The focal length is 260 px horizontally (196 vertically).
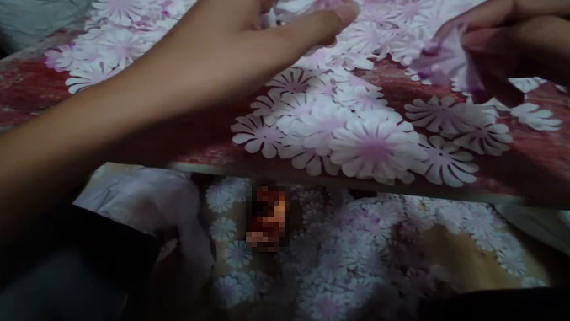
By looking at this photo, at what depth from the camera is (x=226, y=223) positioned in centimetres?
64.4

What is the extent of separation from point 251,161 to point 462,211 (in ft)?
2.209

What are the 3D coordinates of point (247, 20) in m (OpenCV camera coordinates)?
(-0.016, -0.081, 0.100)

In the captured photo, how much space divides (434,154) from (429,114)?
60 millimetres

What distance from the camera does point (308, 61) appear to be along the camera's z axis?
0.267 m

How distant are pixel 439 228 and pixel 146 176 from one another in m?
0.694

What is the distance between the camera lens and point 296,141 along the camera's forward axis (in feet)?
0.700

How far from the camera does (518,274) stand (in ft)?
2.139

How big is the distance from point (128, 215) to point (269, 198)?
1.023ft

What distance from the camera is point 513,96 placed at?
0.141m

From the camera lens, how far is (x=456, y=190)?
0.213 m

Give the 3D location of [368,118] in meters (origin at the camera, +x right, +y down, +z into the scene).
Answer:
(0.061, -0.041, 0.194)

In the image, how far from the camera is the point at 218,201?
66.2 centimetres

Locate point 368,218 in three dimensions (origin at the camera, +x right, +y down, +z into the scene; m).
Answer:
(0.180, 0.160, 0.645)

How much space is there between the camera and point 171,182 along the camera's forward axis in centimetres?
61.2

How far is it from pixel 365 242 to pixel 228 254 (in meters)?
0.291

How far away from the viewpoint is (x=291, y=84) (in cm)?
25.8
